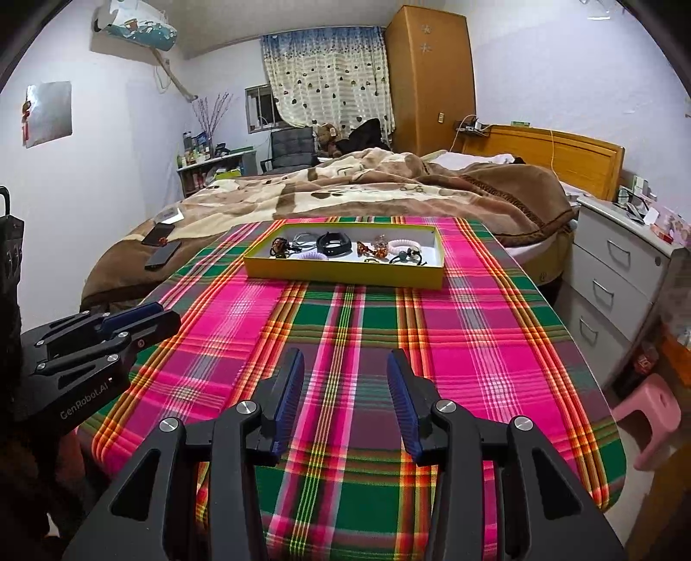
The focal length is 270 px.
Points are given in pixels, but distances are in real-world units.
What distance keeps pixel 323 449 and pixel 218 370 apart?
0.133m

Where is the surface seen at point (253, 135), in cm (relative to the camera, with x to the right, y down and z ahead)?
(-97.3, -165.7, 240.1)

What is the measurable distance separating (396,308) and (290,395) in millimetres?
225

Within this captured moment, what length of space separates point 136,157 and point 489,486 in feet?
8.159

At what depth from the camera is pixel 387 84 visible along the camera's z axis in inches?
83.16

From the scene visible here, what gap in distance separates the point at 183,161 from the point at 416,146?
2.223m

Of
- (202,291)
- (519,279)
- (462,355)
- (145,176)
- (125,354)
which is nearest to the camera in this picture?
(125,354)

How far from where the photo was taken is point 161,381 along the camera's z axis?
0.215 m

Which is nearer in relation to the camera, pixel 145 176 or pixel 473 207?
pixel 473 207

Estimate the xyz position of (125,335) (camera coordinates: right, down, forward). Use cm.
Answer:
(-12.6, 2.7, 11.4)

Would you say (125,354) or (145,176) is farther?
(145,176)

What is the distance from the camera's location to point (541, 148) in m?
1.017

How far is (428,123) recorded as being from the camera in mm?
1762

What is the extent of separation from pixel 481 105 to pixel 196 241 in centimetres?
223.6

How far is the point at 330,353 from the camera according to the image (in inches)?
9.76

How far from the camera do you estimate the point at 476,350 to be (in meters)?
0.232

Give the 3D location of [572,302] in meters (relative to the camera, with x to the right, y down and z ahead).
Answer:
(0.811, 0.047, 0.684)

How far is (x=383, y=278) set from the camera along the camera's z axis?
0.333m

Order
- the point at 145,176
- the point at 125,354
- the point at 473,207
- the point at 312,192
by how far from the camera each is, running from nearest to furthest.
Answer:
the point at 125,354 < the point at 473,207 < the point at 312,192 < the point at 145,176

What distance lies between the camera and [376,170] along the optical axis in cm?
128.9

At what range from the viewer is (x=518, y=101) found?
1.129 meters

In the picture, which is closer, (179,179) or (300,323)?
(300,323)

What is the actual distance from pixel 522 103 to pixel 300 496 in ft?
6.689
